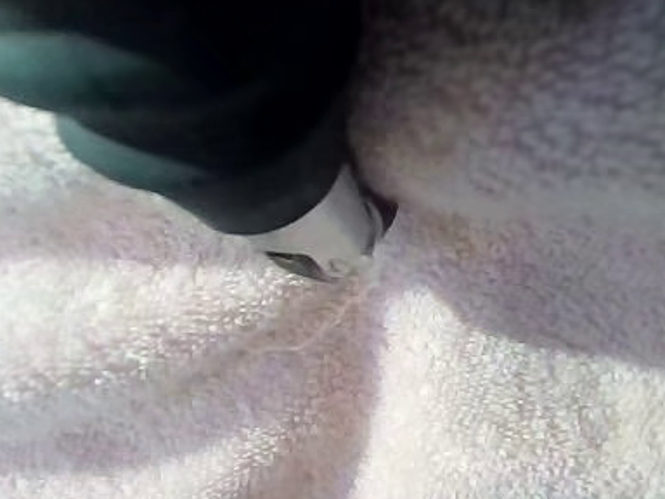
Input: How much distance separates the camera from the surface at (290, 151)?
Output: 0.076 meters
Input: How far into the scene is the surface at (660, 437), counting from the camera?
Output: 0.115 meters
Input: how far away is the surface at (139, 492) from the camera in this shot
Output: 0.112 meters
